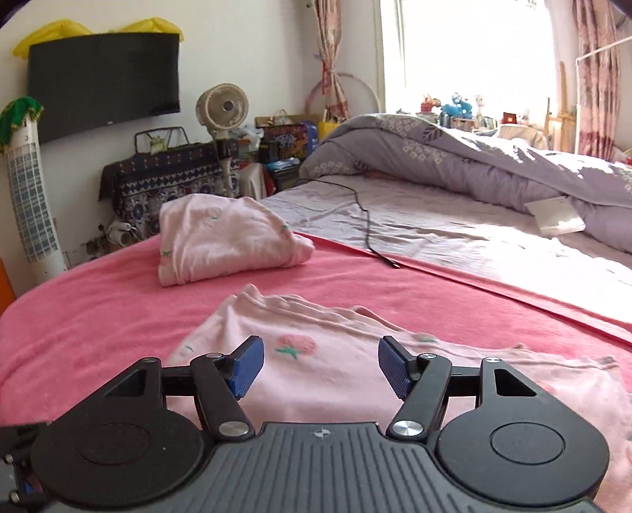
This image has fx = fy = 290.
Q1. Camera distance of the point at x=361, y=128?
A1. 94.4 cm.

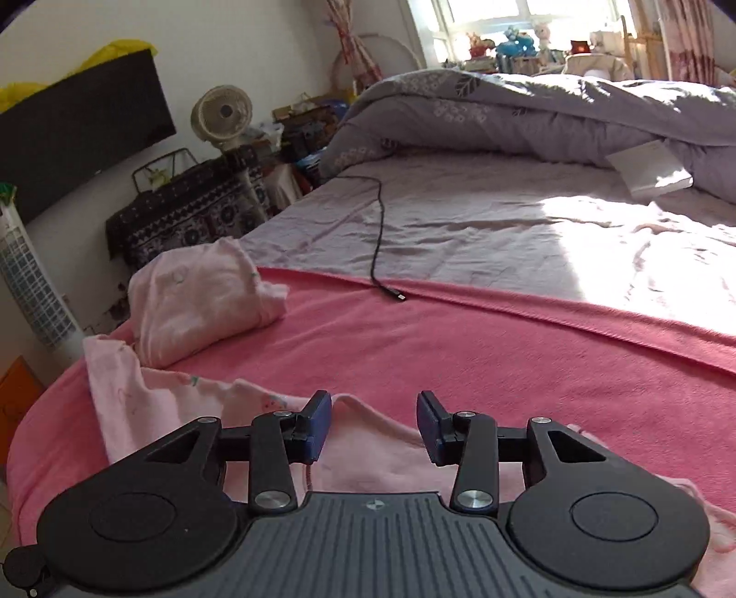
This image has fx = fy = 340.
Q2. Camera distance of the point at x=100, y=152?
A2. 97.1 cm.

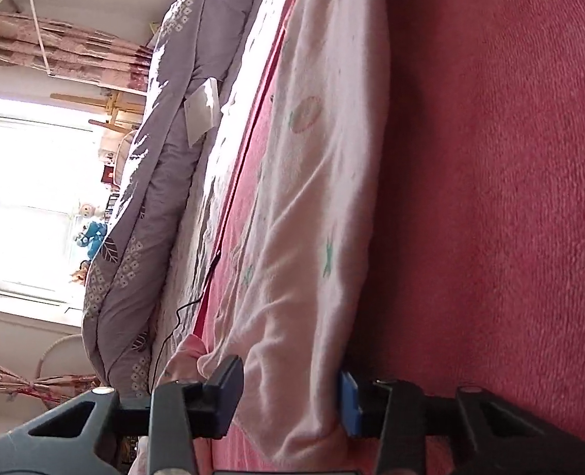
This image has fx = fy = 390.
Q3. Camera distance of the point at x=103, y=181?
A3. 234.5 cm.

